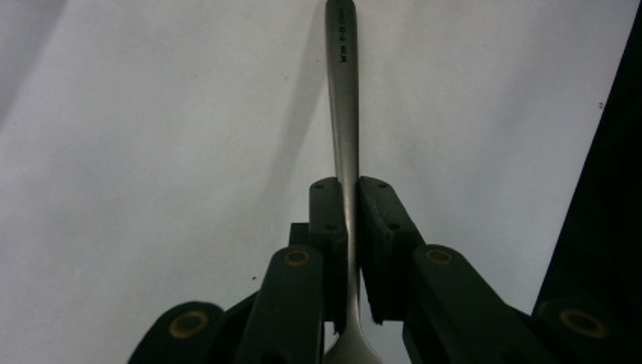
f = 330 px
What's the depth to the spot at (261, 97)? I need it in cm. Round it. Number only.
14
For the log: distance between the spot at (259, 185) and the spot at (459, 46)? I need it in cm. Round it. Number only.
11
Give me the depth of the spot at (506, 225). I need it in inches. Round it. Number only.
6
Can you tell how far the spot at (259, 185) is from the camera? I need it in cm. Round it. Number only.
14
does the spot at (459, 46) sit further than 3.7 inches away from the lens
yes
